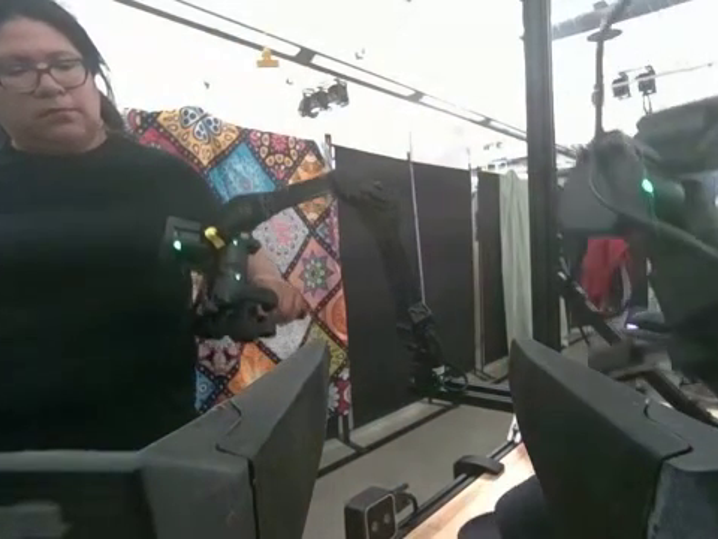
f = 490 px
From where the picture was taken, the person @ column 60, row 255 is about 63cm away.
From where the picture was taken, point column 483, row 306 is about 361cm away.
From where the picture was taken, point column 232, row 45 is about 237cm away.
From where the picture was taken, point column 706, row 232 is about 33cm away.
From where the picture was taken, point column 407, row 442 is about 284cm away.
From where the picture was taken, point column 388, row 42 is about 323cm away.
